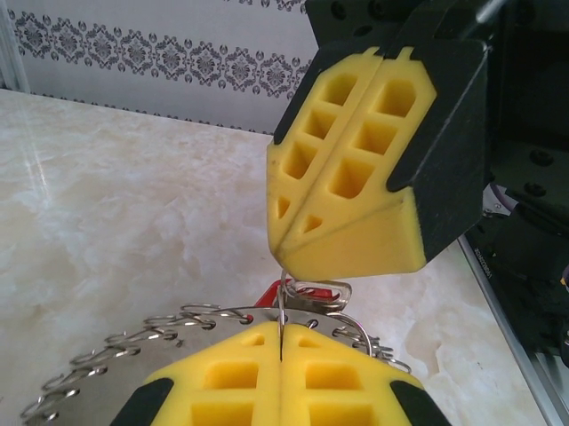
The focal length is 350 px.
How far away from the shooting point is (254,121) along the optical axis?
628 mm

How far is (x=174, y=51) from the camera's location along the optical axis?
22.74 inches

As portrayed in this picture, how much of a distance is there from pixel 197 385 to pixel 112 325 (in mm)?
217

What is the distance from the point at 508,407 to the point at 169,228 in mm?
308

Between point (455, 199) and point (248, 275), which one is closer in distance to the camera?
point (455, 199)

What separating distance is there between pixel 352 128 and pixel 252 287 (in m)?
0.222

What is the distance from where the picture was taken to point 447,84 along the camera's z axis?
0.080m

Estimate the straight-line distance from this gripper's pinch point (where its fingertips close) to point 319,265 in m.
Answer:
0.023

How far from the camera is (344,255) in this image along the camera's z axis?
94mm

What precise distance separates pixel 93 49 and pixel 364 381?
0.697 metres

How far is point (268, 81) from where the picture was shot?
1.923ft

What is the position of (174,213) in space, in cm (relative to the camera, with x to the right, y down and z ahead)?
(-10.7, -0.3, 36.2)

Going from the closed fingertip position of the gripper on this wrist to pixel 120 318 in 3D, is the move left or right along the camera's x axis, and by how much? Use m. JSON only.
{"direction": "left", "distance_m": 0.116}

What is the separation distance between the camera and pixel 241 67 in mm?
579

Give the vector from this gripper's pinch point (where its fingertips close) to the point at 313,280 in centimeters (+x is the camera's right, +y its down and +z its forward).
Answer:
(0.9, -1.5, 0.9)

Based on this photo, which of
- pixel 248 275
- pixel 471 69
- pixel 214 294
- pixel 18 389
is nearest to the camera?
pixel 471 69

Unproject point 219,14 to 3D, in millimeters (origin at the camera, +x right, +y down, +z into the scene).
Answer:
(-92, -313, 539)

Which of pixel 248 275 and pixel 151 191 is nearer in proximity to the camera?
pixel 248 275

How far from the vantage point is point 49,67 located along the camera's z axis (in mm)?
616

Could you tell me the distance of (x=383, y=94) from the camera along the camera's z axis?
0.301 feet

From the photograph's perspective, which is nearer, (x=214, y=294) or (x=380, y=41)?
(x=380, y=41)

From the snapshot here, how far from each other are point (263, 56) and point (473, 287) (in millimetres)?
454

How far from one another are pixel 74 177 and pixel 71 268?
0.148m

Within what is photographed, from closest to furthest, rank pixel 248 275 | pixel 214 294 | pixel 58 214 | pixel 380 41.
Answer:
1. pixel 380 41
2. pixel 214 294
3. pixel 248 275
4. pixel 58 214

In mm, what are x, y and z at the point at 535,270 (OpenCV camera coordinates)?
(239, 51, 321)

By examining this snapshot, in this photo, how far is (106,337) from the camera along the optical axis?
0.780ft

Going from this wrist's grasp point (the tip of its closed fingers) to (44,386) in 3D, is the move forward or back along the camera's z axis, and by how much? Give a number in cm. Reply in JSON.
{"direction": "forward", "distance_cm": 10.7}
